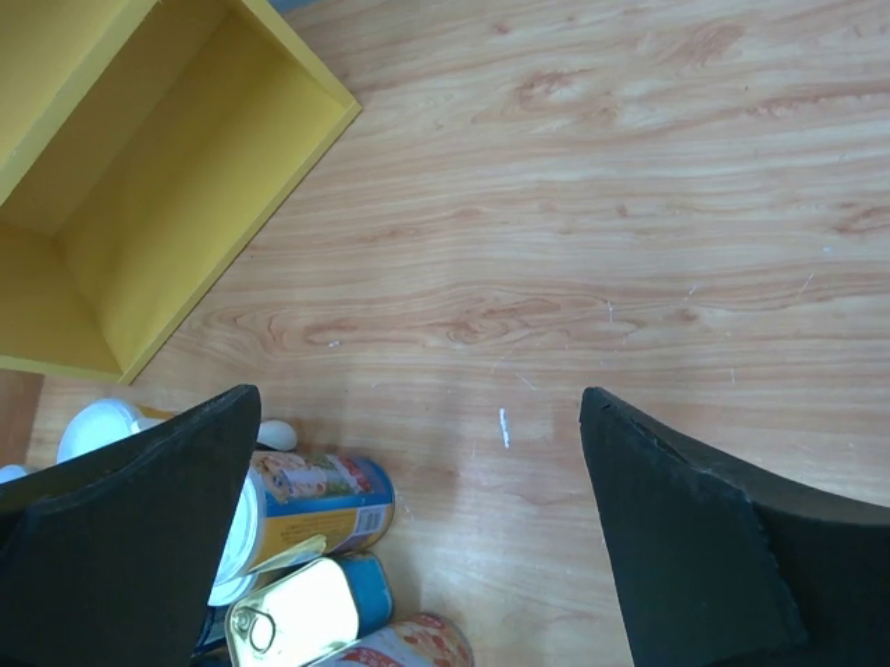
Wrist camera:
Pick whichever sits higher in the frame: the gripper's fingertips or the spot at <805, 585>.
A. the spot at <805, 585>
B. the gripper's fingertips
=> B.
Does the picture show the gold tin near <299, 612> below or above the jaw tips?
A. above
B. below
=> B.
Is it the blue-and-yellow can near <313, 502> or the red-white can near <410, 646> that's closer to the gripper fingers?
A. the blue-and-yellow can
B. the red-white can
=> A.
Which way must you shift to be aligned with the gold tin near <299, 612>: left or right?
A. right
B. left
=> B.
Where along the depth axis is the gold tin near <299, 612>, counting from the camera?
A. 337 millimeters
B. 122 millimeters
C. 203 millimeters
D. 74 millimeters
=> A.
